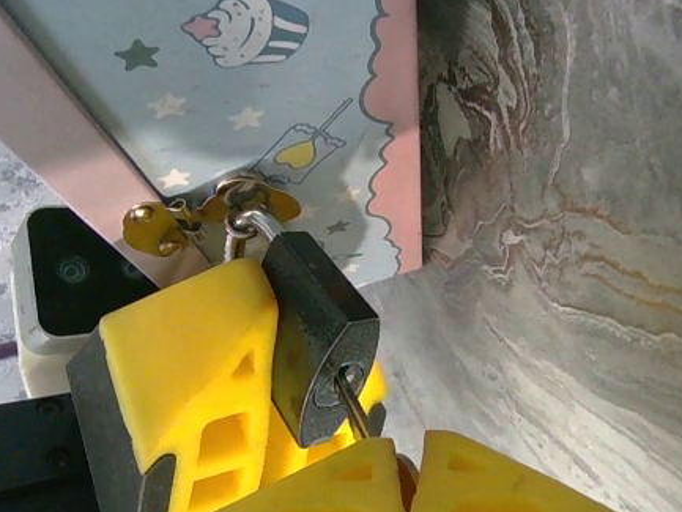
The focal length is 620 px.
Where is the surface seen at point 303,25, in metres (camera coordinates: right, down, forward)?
(-0.007, -0.041, 0.108)

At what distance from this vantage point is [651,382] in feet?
0.298

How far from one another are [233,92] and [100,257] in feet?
0.356

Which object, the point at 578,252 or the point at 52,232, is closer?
the point at 578,252

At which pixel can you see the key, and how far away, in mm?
(352,404), 120 mm

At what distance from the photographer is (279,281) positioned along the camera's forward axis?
124mm

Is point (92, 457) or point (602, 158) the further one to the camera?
point (92, 457)

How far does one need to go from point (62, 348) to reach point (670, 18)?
18.1 centimetres

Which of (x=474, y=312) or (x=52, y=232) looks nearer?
(x=474, y=312)

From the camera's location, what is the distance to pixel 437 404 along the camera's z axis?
0.843 feet

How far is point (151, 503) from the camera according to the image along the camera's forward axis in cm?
11.7

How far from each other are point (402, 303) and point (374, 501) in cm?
20.6

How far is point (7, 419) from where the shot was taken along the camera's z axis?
16.4cm

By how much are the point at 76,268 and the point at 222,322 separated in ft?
0.327

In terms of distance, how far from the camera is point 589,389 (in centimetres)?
11.3

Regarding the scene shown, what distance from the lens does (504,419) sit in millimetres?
169

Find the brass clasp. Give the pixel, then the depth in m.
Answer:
(248, 199), 0.135 m

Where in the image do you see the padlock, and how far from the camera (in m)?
(315, 333), 0.117 m

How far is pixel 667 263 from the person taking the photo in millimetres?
79

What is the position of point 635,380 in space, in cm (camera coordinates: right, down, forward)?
(4.7, 2.0, 9.5)
